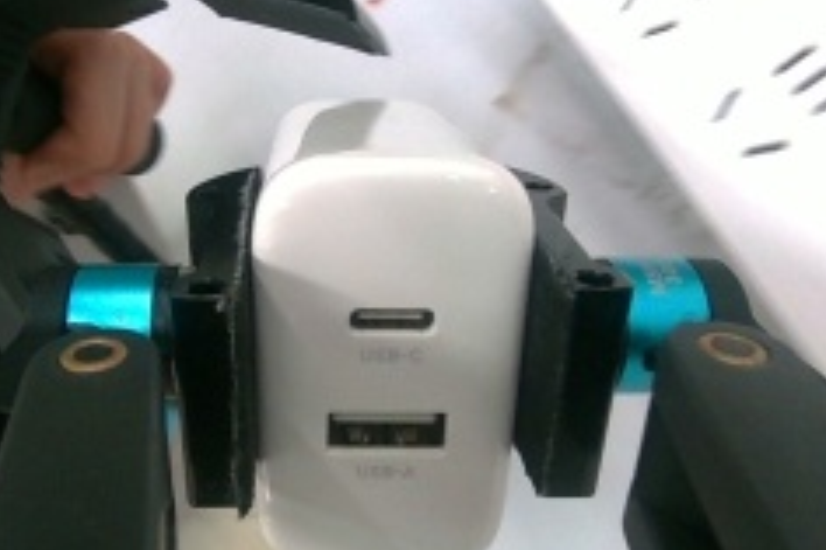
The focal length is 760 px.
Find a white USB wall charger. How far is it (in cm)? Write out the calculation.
Pixel: (393, 229)
Endpoints: (260, 336), (519, 336)
Size in pixels = 519 - 260 = 259 px
Physical size ~ 3.3 cm
Distance from the camera = focal length * physical size / size in pixels = 760 * 3.3 / 259 = 9.7 cm
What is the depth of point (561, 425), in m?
0.090
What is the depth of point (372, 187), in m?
0.090
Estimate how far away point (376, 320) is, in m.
0.095
